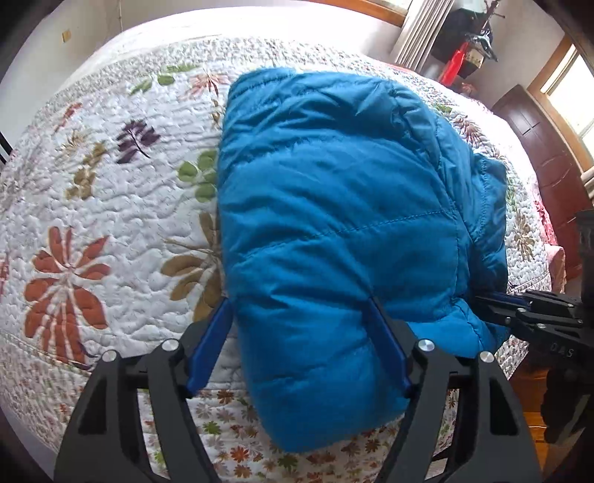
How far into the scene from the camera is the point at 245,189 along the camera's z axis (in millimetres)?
130

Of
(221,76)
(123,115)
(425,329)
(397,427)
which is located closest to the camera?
(425,329)

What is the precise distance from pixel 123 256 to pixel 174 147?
0.411ft

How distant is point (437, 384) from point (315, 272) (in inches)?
2.86

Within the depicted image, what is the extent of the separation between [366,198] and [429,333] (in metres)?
0.084

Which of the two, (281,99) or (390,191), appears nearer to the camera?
(390,191)

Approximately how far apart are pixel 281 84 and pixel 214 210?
0.125m

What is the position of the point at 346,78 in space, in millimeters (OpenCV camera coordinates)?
(42, -144, 156)

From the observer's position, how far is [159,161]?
195 millimetres

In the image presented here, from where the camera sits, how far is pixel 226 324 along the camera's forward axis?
10.6 centimetres

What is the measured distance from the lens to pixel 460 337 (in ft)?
0.343

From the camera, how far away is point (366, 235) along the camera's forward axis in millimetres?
115

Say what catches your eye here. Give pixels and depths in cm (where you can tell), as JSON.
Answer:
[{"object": "bed", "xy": [92, 208]}, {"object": "blue puffer jacket", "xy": [334, 223], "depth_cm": 11.5}, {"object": "white quilt", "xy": [122, 185], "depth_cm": 17.8}]

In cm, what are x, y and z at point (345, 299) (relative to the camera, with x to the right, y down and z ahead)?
(2.3, 2.6, 10.6)

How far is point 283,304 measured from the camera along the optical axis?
102 mm

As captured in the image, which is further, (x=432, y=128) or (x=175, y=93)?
(x=175, y=93)

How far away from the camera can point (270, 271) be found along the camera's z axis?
0.109 meters

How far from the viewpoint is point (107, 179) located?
0.583 feet
